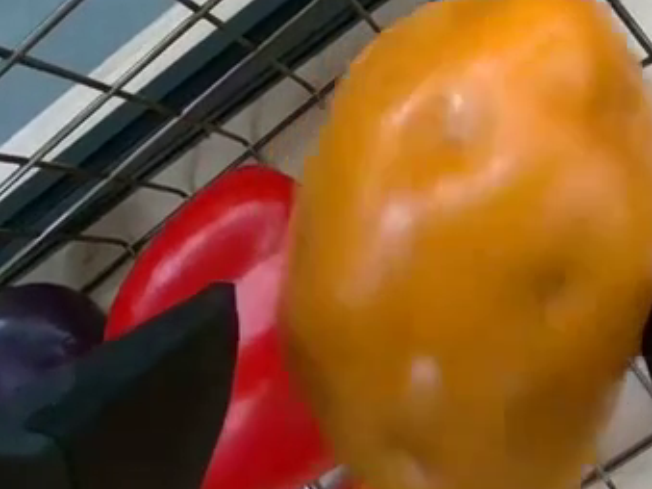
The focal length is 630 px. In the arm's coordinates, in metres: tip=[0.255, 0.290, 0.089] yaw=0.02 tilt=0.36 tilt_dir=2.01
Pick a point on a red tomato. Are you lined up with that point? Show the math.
Red tomato: at (220, 243)
Going straight down, the gripper lands at: (444, 309)
Offset right in the picture ≈ -0.054 m
Offset up in the picture ≈ 0.008 m
Picture right, in the arm's axes = (cos(yaw), sin(yaw)) = (cos(0.02), sin(0.02)) = (1.000, 0.020)
Picture up, in the arm's axes = (-sin(yaw), cos(yaw)) = (-0.020, 1.000)
Move = offset right · picture right + offset up · picture up = -0.054 · (1.000, 0.020) + 0.008 · (-0.020, 1.000) = (-0.054, 0.007) m
Goal = tip + move = (0.255, 0.290) + (-0.054, 0.007) = (0.201, 0.297) m
Distance to move = √((-0.054)² + 0.007²) = 0.054 m
Lined up (within 0.02 m)? 0.054 ≥ 0.02, so no
